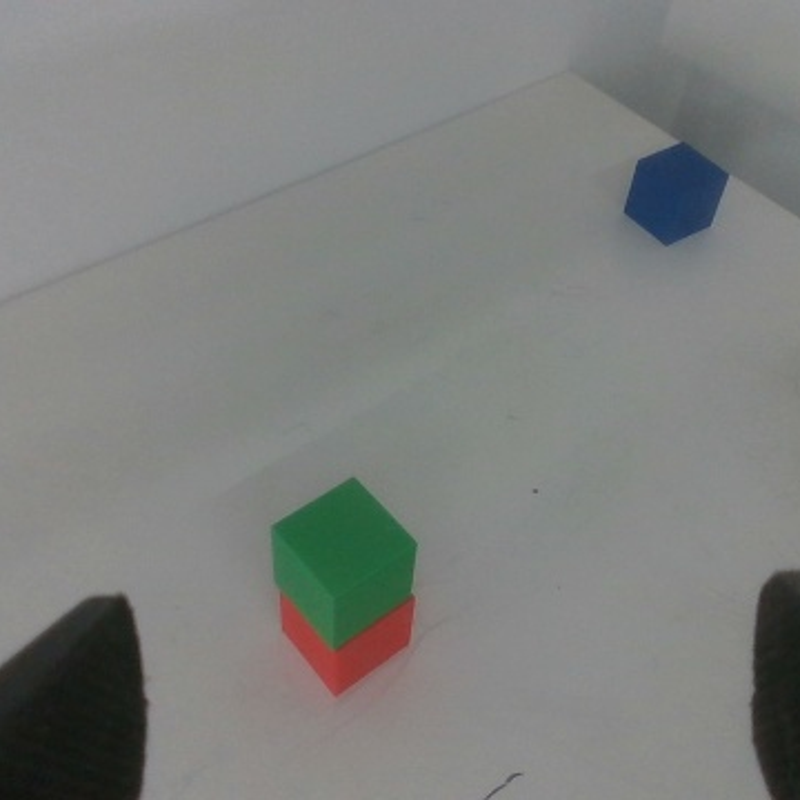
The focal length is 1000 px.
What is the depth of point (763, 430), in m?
0.686
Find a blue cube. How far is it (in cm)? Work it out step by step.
Location: (678, 181)
Edges: (636, 164), (711, 219)
Size in the image = sqrt((711 - 636)^2 + (219 - 164)^2) = 93 px
Actual size ≈ 7.6 cm
Distance = focal length * actual size / size in the image = 1000 * 7.6 / 93 = 81.7 cm
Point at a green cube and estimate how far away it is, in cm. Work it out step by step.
Location: (343, 547)
Edges: (306, 507), (382, 614)
Size in the image = sqrt((382 - 306)^2 + (614 - 507)^2) = 131 px
Actual size ≈ 6.7 cm
Distance = focal length * actual size / size in the image = 1000 * 6.7 / 131 = 51.1 cm
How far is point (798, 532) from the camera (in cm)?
63.0
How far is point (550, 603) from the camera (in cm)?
59.1
